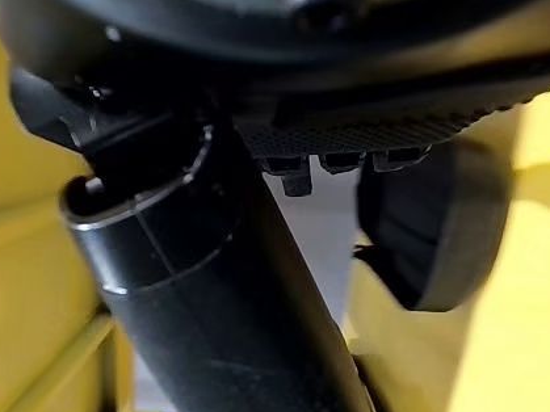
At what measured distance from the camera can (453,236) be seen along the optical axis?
0.255m

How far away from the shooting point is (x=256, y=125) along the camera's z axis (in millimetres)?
67

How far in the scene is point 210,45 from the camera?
4.8 cm

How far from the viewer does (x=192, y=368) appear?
59mm

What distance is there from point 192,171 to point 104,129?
0.045ft

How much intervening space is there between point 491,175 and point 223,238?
252 mm

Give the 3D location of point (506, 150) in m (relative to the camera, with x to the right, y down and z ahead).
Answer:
(0.153, -0.037, 0.264)

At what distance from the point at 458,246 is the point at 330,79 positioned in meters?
0.234

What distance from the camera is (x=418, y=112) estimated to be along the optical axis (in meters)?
0.064

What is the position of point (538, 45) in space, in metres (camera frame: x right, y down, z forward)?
(0.032, -0.019, 0.050)

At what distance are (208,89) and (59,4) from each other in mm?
18

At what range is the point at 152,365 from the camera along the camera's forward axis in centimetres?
6.2

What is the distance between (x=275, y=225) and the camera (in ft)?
0.201

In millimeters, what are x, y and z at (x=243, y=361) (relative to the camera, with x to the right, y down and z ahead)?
(-5, 24, 59)

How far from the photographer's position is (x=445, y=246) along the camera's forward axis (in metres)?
0.259

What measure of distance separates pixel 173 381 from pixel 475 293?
266 mm

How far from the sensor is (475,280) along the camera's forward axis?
260mm
